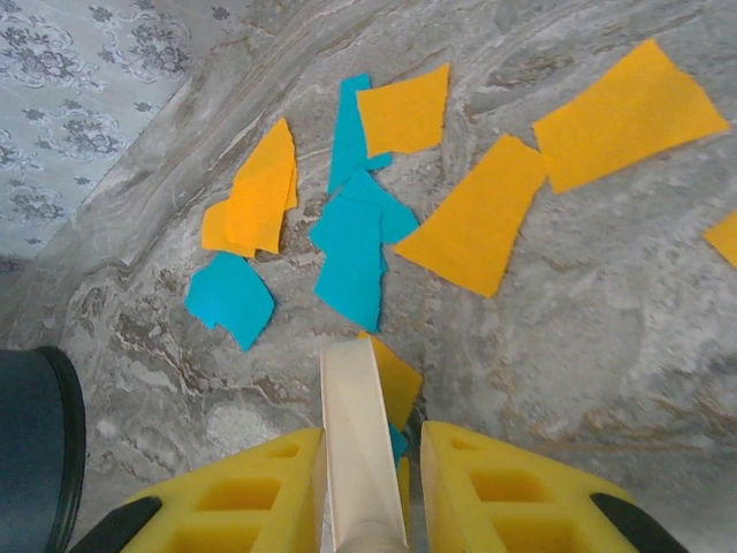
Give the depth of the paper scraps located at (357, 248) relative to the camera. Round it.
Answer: The camera is 25 cm from the paper scraps located at (357, 248).
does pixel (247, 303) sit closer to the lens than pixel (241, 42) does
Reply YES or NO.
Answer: YES
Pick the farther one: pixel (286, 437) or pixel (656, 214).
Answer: Pixel (656, 214) is deeper.
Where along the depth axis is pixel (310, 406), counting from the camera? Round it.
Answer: I'd estimate 25 cm.
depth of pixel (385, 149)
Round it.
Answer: 25 cm from the camera.
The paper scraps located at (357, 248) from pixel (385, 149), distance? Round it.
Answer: roughly 6 cm
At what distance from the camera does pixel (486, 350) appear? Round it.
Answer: Estimated at 20 cm.
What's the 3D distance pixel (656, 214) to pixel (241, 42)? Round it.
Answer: I get 33 cm.
